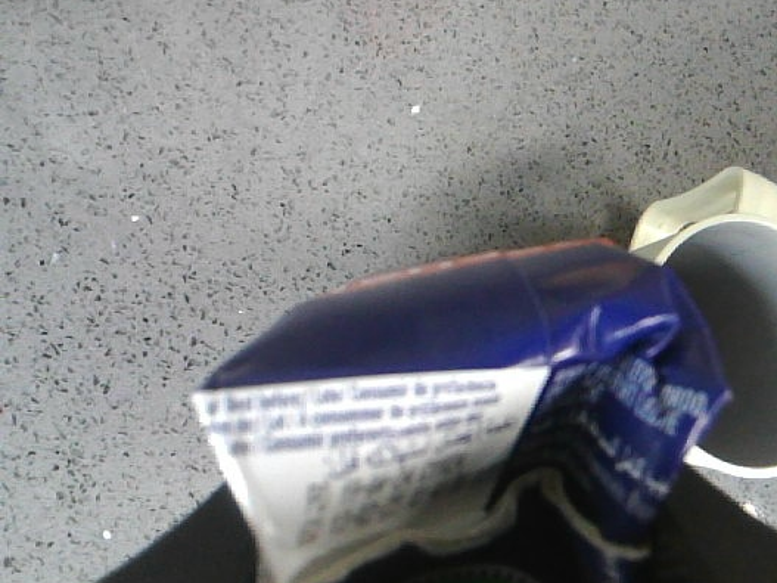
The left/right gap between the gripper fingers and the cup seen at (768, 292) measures 11 cm to the right.
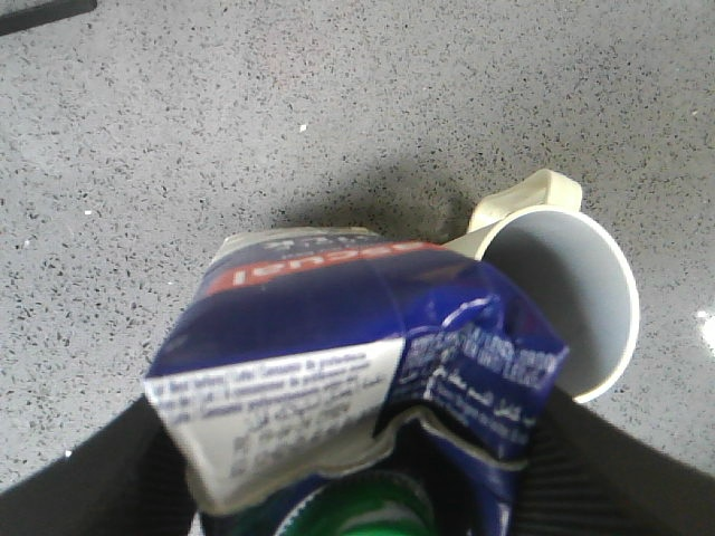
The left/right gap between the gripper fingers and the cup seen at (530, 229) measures 8 cm to the right.
